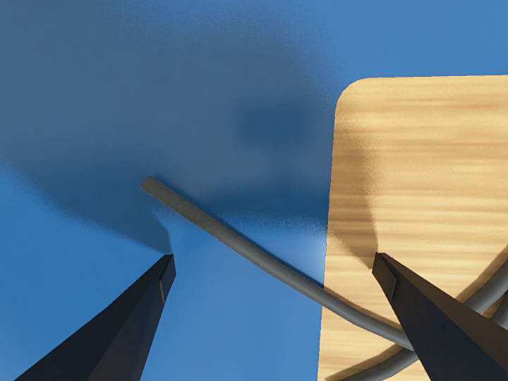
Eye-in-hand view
how much distance between gripper fingers and the point at <470, 100>
Use a full sentence.
The gap from the gripper tips to the point at <470, 100> is around 100 mm.

Do I correct left or right to get aligned with the point at <451, 99>? Use a full sentence.
Horizontally, the point at <451, 99> is offset from the gripper to the right.

Give the straight-line distance between the point at <203, 163> and the tool tip. Reply in plain English.
Straight-line range from the fingertips to the point at <203, 163>: 54 mm.

in gripper frame, up/down to the point at <451, 99>? Use a full sentence.
The gripper-frame vertical offset from the gripper line to the point at <451, 99> comes out to 68 mm up.

Please estimate how far the point at <451, 99> lies ahead of the gripper tips along its pointing axis. Use a full sentence.
The approach depth from the fingertips to the point at <451, 99> is about 9 mm.

